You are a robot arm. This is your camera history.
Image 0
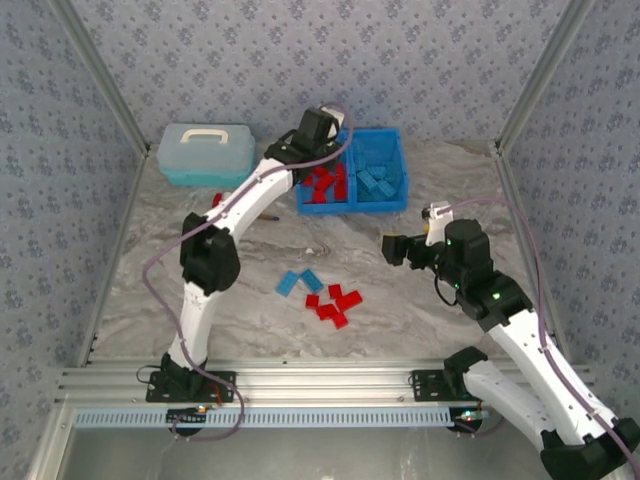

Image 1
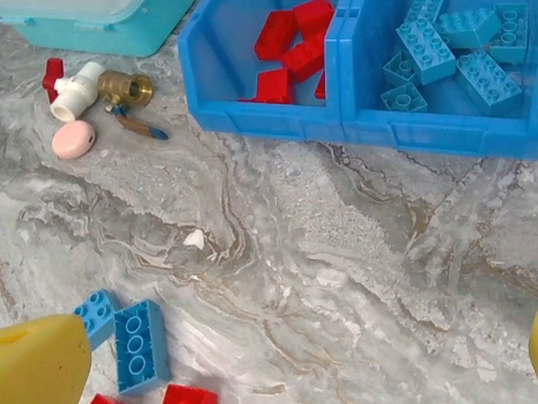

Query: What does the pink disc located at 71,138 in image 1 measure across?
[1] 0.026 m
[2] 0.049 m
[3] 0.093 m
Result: [2]
